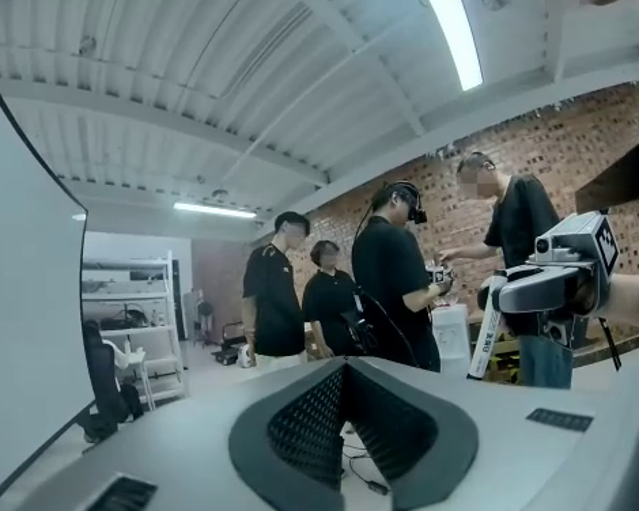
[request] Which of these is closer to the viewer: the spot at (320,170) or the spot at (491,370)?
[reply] spot at (491,370)
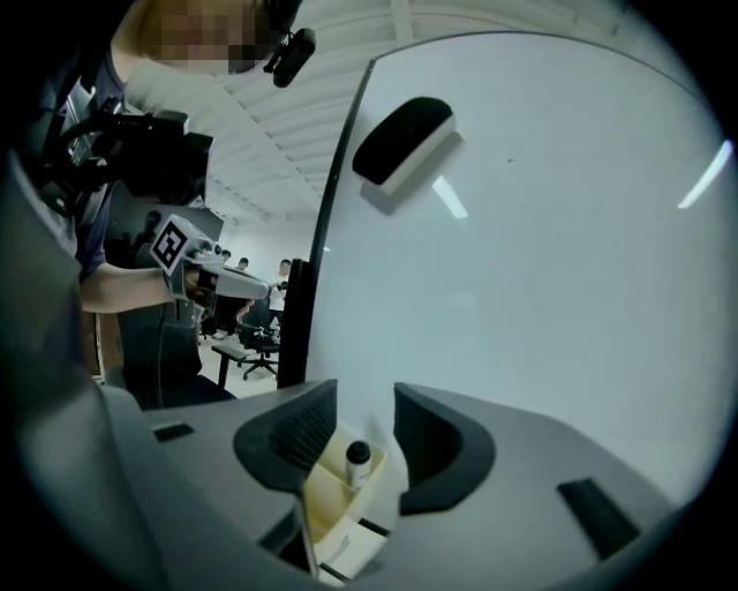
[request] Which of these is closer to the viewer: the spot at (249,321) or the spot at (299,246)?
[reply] spot at (249,321)
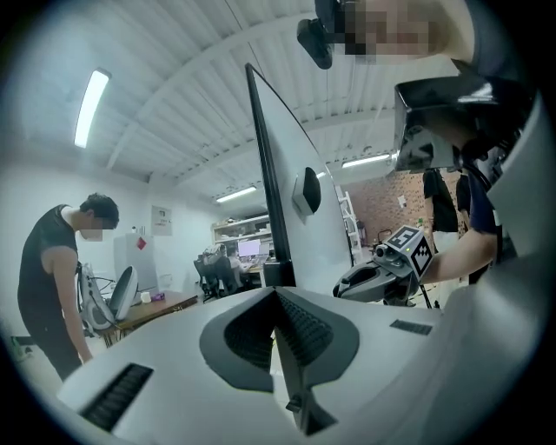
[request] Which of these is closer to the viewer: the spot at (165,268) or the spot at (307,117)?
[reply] spot at (307,117)
